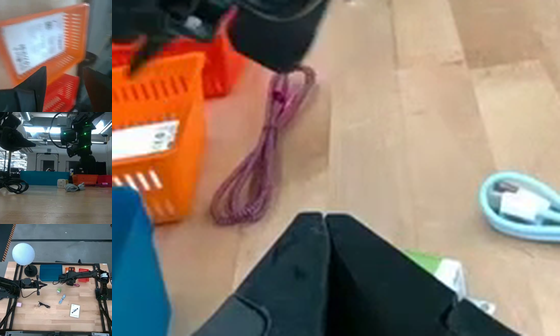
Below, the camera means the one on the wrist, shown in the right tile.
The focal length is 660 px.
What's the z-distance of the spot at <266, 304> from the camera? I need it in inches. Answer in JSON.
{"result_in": 2.9}
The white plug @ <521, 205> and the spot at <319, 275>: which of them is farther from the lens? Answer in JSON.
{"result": "white plug @ <521, 205>"}
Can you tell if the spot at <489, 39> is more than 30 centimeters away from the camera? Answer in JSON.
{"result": true}
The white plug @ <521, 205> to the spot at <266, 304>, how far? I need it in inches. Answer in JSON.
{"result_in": 10.6}
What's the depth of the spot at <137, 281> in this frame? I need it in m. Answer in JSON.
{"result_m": 0.280}
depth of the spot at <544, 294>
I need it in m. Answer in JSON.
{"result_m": 0.300}
